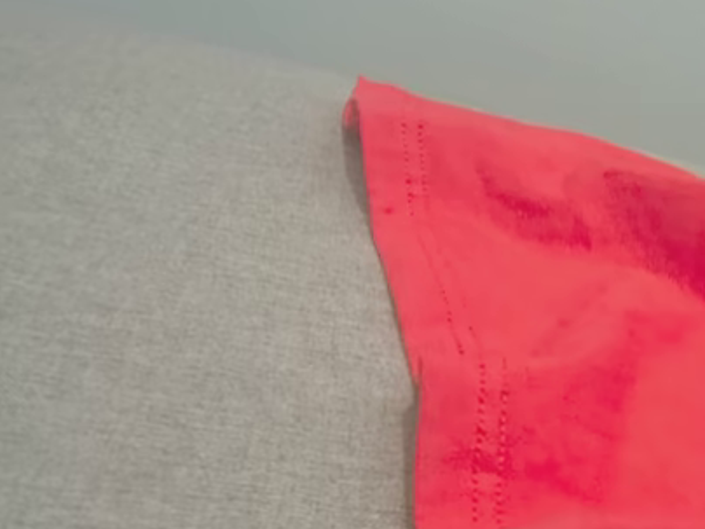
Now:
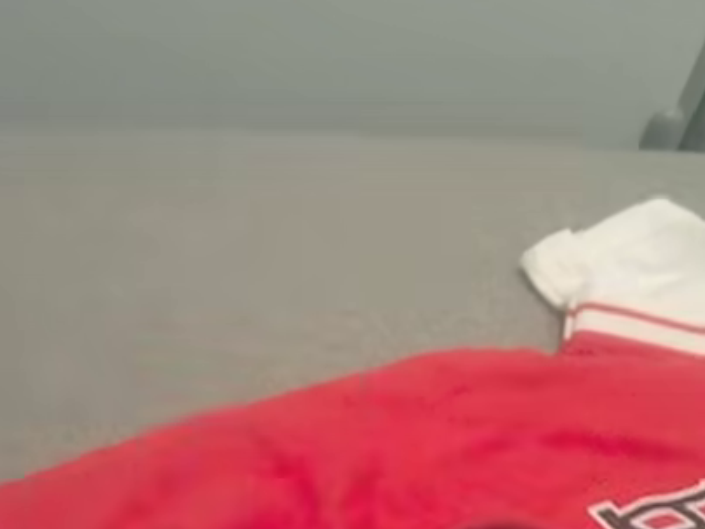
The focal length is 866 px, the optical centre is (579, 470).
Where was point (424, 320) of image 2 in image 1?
out of view
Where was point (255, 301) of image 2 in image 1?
hidden
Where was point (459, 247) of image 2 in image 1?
out of view
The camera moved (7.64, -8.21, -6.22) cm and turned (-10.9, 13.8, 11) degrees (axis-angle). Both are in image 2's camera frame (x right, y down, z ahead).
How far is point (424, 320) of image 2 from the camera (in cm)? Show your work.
In image 1: out of view, so can't triangulate
Estimated depth ~ 38.2 cm
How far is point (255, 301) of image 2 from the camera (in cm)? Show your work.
In image 1: hidden, so can't triangulate
Estimated depth ~ 35.7 cm
